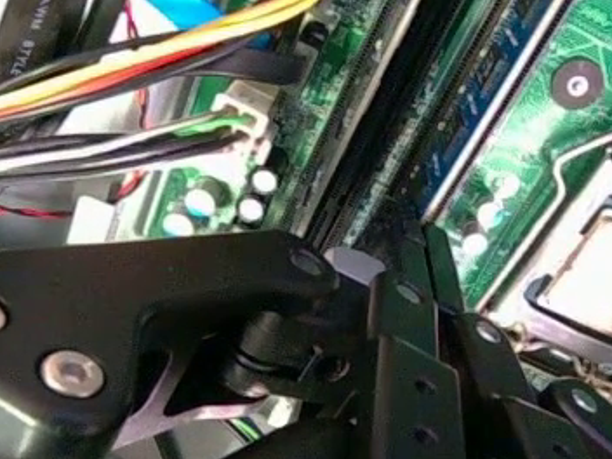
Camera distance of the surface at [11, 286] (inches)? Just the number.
3.3
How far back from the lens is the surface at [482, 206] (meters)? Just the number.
0.176
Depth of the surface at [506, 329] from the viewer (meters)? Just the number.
0.190
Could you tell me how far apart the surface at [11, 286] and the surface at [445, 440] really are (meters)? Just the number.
0.056
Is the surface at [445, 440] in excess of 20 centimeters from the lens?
nope
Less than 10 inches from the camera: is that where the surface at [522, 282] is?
yep
